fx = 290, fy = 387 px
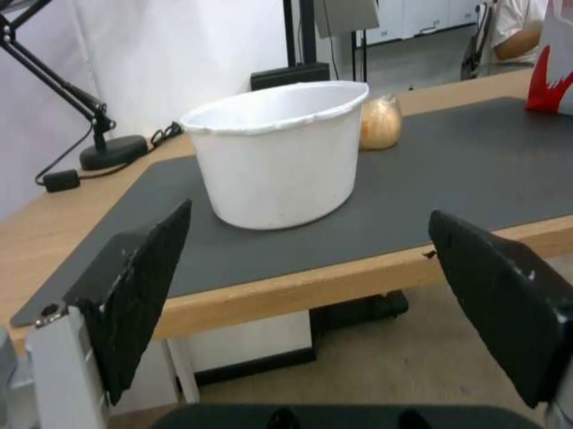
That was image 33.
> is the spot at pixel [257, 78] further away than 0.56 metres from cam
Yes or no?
yes
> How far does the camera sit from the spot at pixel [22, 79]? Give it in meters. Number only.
0.728
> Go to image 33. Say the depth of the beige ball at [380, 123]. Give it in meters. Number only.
0.454
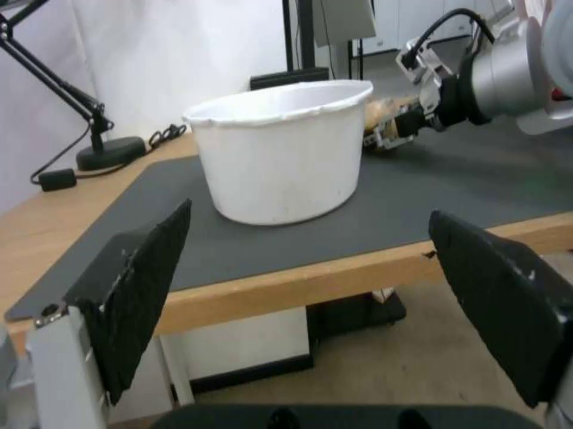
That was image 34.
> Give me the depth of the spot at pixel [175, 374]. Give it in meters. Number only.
1.025
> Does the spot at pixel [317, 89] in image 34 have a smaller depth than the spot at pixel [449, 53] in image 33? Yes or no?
yes
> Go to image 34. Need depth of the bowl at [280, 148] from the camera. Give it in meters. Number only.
0.272
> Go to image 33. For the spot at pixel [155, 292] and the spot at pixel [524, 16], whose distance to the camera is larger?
spot at pixel [524, 16]
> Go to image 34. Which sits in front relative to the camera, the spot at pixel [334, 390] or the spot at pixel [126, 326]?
spot at pixel [126, 326]
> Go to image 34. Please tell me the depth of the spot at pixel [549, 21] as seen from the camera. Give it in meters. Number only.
0.267
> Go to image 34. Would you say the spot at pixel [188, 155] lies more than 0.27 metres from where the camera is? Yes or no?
yes
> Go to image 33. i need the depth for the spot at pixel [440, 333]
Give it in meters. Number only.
1.181
